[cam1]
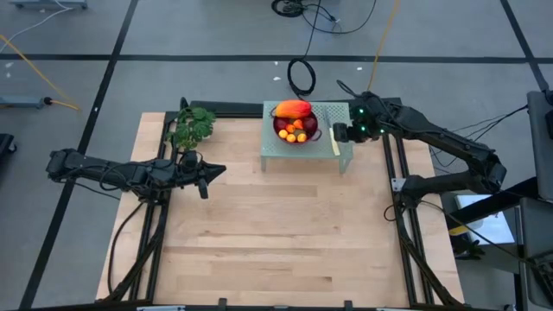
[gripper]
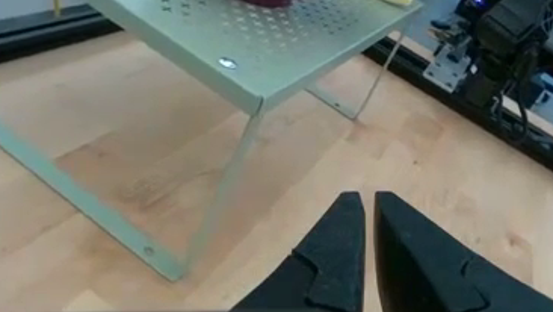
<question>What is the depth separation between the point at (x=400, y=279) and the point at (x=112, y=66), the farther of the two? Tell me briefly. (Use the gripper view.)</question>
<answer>0.389 m more distance.</answer>
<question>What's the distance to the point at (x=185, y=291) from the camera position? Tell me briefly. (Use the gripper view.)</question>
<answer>Looks like 0.322 m.</answer>
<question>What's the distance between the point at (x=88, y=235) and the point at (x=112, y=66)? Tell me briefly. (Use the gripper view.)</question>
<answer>roughly 0.198 m</answer>
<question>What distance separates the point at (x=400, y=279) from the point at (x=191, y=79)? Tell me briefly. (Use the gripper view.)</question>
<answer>Straight line: 0.444 m.</answer>
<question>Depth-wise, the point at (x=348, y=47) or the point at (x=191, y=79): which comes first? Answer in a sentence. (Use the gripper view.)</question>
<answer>The closer one is the point at (x=348, y=47).</answer>
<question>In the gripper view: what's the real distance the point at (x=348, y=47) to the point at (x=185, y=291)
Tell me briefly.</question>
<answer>Approximately 0.190 m.</answer>
